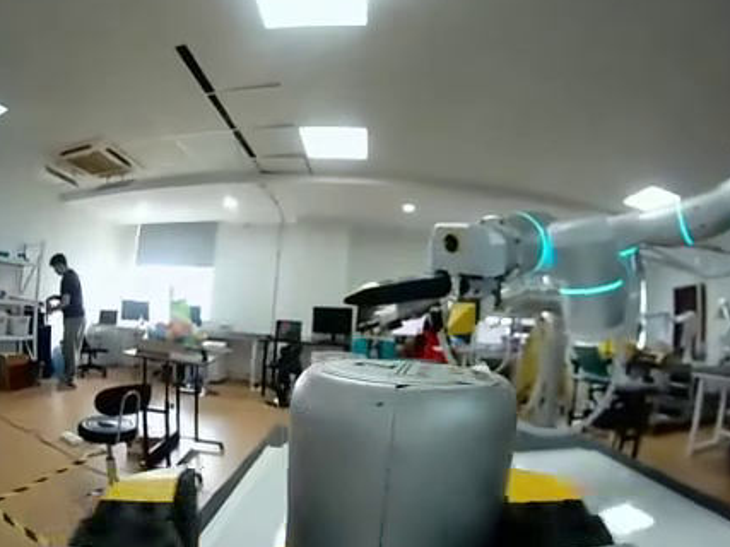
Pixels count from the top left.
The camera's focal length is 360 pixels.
Which is at less depth: the spot at pixel (623, 166) or the spot at pixel (448, 50)?
Options: the spot at pixel (623, 166) | the spot at pixel (448, 50)
the spot at pixel (448, 50)
Which is at less depth: the spot at pixel (259, 106) or the spot at pixel (284, 31)?
Options: the spot at pixel (259, 106) | the spot at pixel (284, 31)
the spot at pixel (284, 31)
does the spot at pixel (416, 141) sit further than 20 ft away from the lens
Options: No | Yes
No
Would you say the spot at pixel (84, 135) sits under 4.3 ft away from the camera?
Options: Yes | No
No
